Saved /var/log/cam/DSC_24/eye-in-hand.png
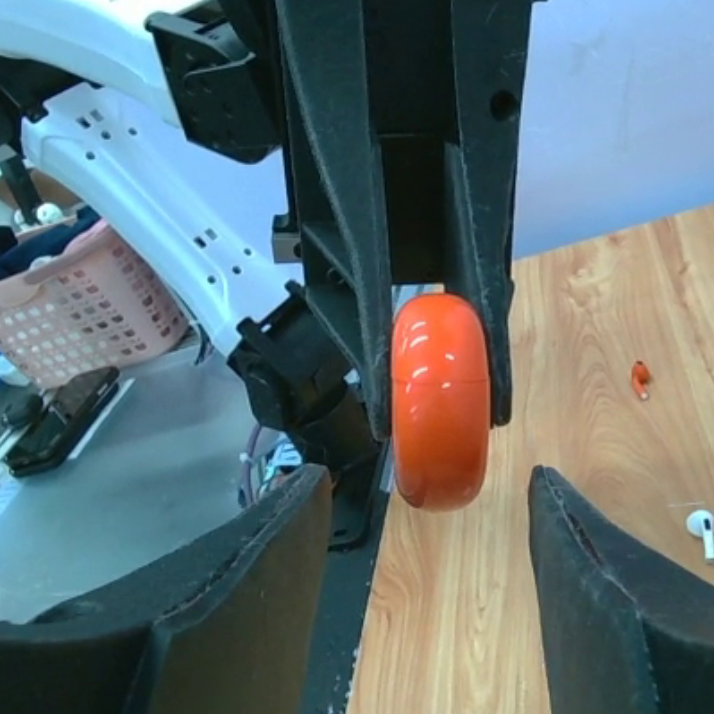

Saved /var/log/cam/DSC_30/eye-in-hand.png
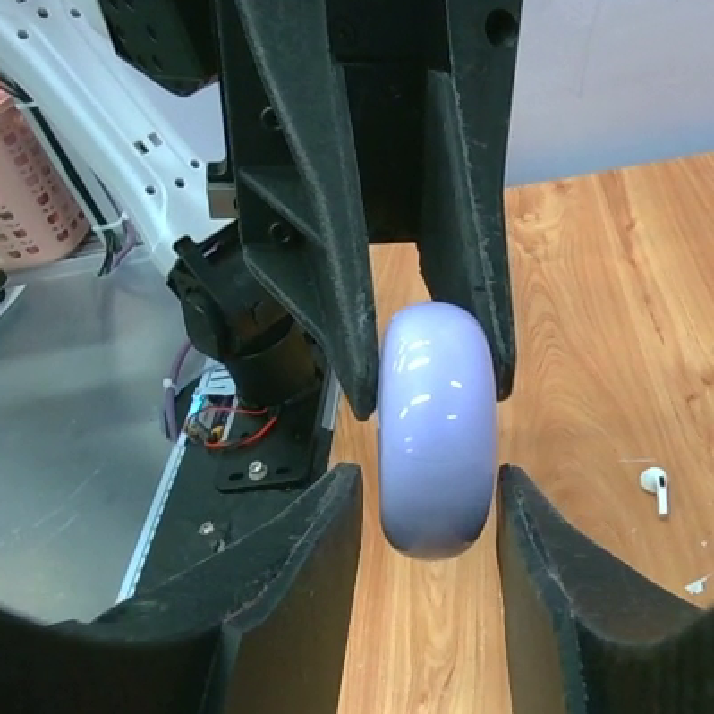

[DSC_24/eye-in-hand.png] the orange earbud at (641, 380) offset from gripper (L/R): right 15 centimeters
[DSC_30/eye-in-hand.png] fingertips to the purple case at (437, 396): 4 centimeters
